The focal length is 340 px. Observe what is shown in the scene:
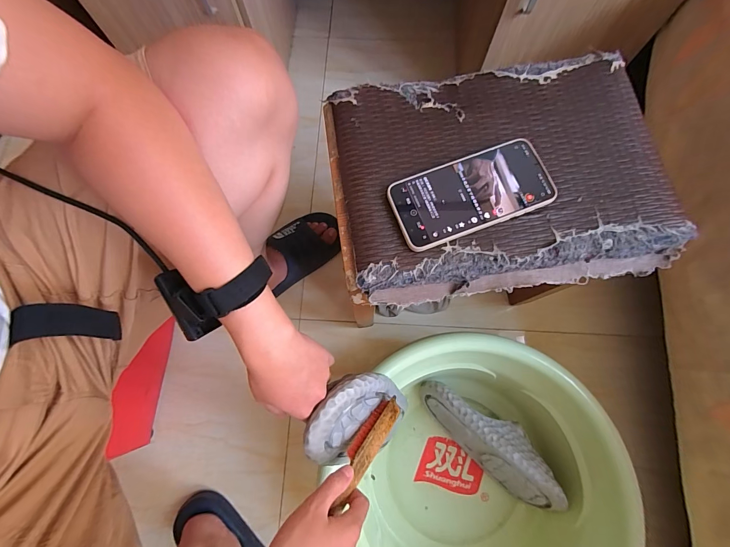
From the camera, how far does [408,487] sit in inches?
25.79

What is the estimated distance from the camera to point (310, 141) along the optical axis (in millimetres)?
875

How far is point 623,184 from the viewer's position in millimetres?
358

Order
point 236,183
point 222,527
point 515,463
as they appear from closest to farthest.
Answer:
point 236,183 → point 515,463 → point 222,527

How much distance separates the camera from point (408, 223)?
1.139 feet

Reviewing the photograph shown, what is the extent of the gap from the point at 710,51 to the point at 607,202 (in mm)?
420

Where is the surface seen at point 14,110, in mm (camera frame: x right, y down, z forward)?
(-202, -94, 194)

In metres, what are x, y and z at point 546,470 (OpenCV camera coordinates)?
(0.302, 0.329, 0.561)

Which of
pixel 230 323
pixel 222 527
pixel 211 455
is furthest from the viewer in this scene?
pixel 211 455

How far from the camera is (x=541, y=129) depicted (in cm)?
38.1

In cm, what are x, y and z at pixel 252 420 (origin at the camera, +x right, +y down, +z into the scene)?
(-23.4, 30.7, 70.3)

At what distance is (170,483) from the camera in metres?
0.663

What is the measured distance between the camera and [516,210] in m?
0.347

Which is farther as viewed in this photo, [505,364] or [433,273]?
[505,364]

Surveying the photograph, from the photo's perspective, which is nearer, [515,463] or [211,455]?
[515,463]

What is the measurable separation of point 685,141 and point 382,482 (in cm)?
80.5

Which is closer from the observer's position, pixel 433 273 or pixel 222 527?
pixel 433 273

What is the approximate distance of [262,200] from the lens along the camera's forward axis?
1.317 ft

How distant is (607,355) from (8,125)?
3.133ft

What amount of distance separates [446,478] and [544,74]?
0.691 m

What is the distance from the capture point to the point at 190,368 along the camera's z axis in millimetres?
719

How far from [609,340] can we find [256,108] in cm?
82.8

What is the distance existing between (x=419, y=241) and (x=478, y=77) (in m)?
0.233
